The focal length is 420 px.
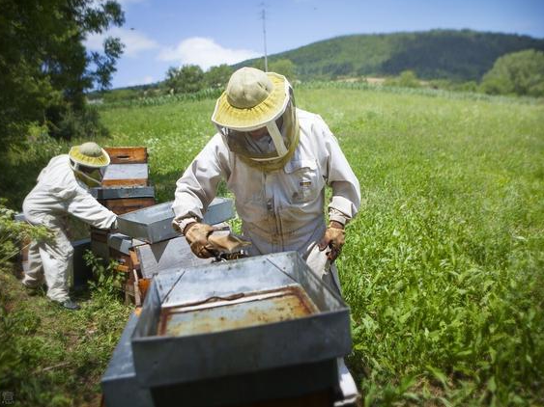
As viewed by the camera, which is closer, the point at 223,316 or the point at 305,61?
the point at 223,316

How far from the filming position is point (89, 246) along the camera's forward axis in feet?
17.8

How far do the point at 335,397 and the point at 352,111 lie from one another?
2062 cm

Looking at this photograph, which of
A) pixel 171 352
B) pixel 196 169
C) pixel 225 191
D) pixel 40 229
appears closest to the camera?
pixel 171 352

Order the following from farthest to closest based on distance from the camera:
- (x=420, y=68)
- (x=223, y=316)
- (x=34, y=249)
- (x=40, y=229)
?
1. (x=420, y=68)
2. (x=34, y=249)
3. (x=40, y=229)
4. (x=223, y=316)

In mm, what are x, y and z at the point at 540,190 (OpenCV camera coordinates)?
(4336, -211, 6769)

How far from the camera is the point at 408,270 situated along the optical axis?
407 cm

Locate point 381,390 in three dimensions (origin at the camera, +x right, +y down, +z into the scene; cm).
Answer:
(73, 125, 280)

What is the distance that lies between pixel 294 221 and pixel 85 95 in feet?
75.9

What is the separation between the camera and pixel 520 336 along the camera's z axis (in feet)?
9.33

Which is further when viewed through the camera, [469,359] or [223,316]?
[469,359]

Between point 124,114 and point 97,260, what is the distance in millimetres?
21924

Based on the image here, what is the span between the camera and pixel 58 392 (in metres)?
2.80

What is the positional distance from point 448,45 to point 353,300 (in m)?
62.9

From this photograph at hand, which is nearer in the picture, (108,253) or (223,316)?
(223,316)

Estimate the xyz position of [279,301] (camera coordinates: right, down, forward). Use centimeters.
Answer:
(4, 50, 213)

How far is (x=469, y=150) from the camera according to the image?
11007 millimetres

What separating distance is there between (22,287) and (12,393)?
124 inches

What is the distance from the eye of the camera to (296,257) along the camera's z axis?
2.23 meters

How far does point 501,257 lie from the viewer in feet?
14.0

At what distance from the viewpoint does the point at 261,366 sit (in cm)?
152

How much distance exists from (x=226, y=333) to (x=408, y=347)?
2.09m

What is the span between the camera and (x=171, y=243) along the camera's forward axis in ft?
12.9
